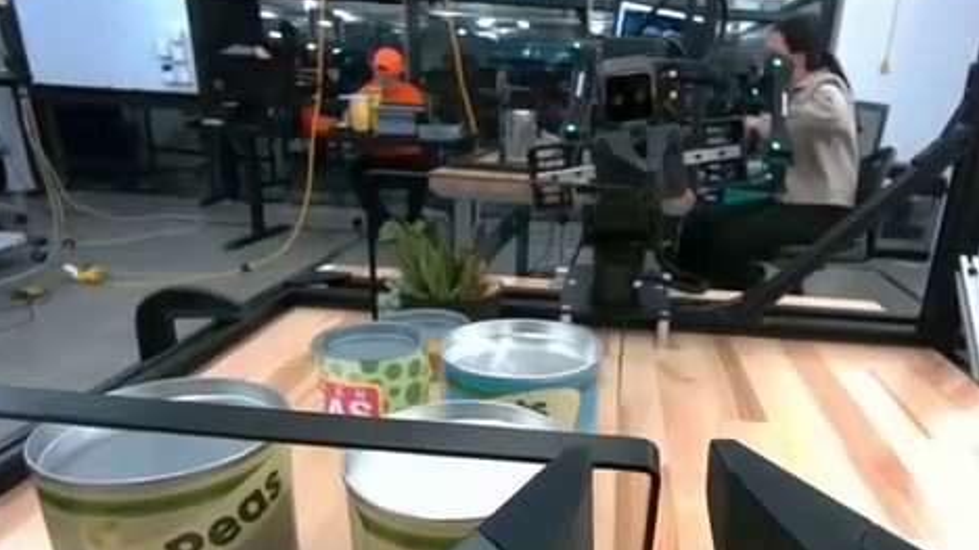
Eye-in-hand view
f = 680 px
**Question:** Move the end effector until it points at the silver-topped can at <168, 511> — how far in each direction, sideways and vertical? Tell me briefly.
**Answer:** About 11.9 cm to the left and 4.3 cm down.

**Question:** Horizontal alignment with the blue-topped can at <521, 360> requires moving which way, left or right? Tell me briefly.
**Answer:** I'm going with left.

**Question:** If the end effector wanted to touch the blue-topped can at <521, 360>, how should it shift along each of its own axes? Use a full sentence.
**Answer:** Go 3.7 cm to the left, 4.0 cm down and 15.9 cm forward.

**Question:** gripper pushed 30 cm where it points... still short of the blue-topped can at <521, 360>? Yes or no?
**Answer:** no

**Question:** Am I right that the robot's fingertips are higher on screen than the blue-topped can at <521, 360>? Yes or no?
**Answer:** No.

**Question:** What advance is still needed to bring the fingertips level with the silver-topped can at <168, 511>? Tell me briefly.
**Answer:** I'd say 5.4 cm.

